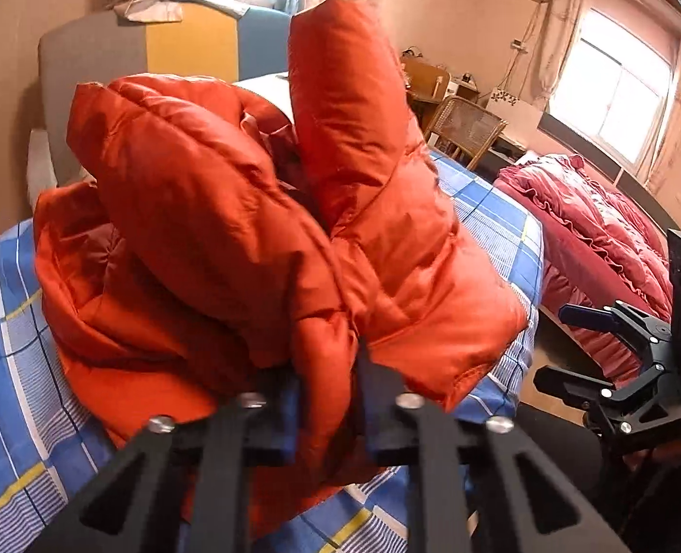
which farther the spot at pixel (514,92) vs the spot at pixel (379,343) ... spot at pixel (514,92)
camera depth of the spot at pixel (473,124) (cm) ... 137.8
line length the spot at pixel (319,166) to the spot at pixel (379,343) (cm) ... 7.5
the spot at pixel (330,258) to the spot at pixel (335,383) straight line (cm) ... 3.9
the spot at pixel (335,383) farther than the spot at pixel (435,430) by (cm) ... 2.5
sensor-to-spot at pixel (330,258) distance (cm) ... 9.5
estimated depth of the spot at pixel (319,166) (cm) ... 11.7
